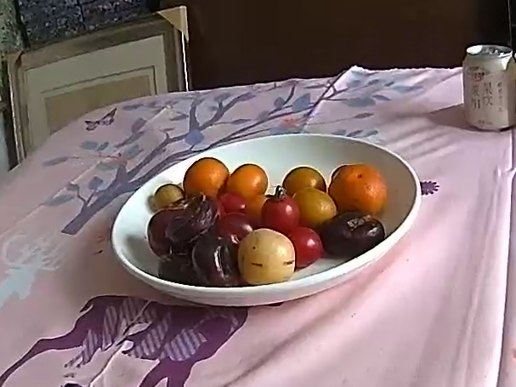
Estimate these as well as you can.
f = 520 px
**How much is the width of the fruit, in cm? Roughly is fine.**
4 cm

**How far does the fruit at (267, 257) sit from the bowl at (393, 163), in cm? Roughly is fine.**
17 cm

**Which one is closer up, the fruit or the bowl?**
The fruit

